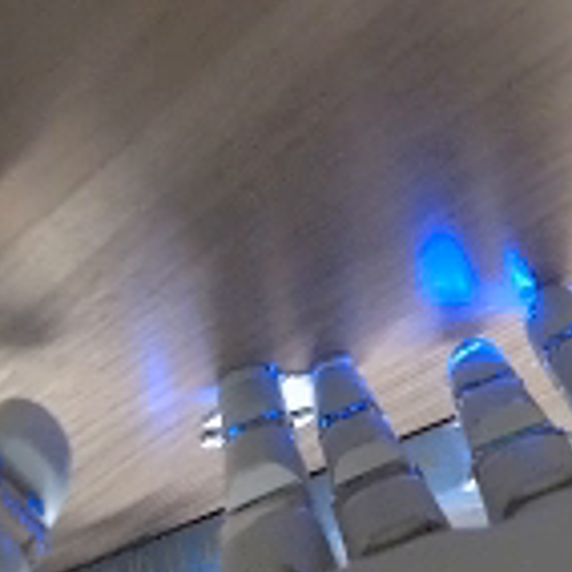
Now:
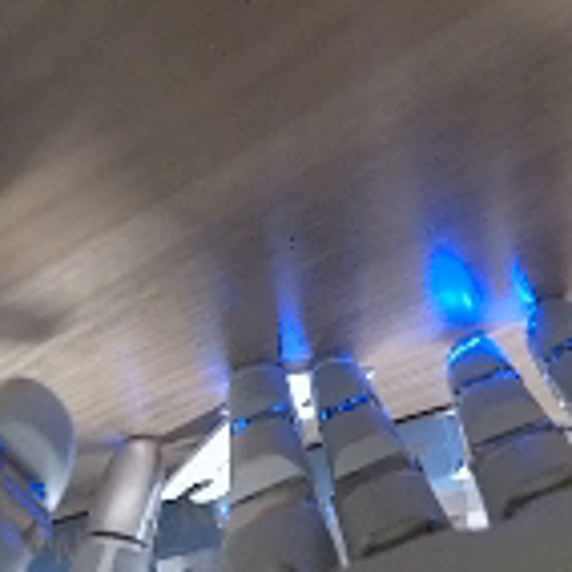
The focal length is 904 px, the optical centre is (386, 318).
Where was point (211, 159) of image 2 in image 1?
[118, 136]
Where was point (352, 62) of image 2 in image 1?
[228, 17]
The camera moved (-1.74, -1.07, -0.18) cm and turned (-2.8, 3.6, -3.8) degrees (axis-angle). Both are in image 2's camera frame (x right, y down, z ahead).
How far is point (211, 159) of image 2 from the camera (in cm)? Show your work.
In image 1: (118, 136)
Lens distortion: small, but non-square pixels can throw off triangulation
Estimated depth ≈ 11.1 cm
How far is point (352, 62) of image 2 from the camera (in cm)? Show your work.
In image 1: (228, 17)
Lens distortion: small, but non-square pixels can throw off triangulation
Estimated depth ≈ 9.7 cm
